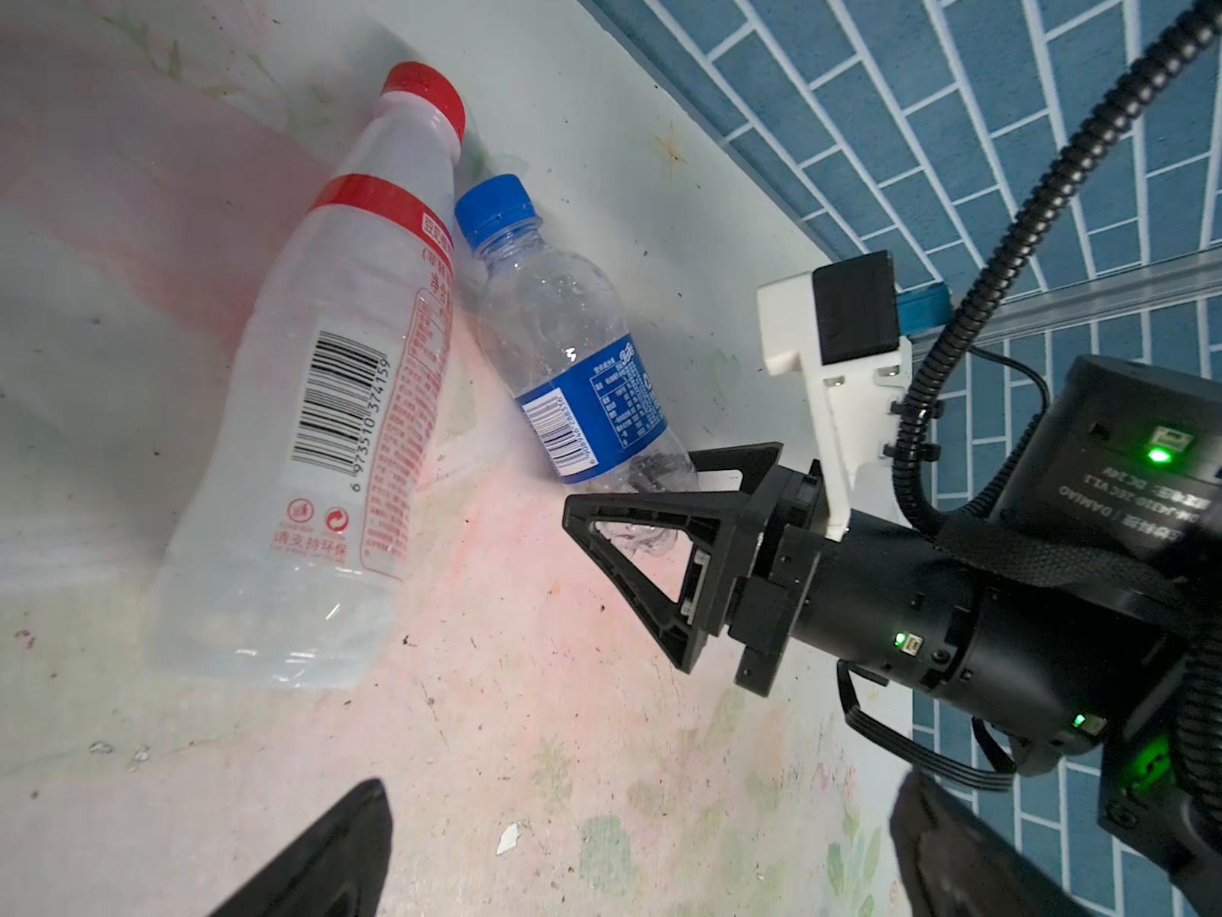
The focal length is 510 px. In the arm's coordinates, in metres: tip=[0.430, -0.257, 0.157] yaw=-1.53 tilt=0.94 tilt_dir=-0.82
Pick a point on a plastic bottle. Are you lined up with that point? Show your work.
Plastic bottle: at (285, 568)
Where the gripper would land if lowered vertically: (358, 673)
Gap right in the picture ~ -0.037 m
Gap up in the picture ~ 0.039 m
Picture right, in the arm's axes = (cos(yaw), sin(yaw)) = (cos(-1.53), sin(-1.53)) = (0.041, -0.999)
Picture up, in the arm's axes = (-sin(yaw), cos(yaw)) = (0.999, 0.041)
Move = gap right * picture right + gap up * picture up = -0.037 * (0.041, -0.999) + 0.039 * (0.999, 0.041) = (0.037, 0.039) m
Target = tip + move = (0.430, -0.257) + (0.037, 0.039) = (0.467, -0.218) m
Distance to move = sqrt(0.037**2 + 0.039**2) = 0.054 m
Lined up (within 0.02 m)? 0.054 >= 0.02, so no
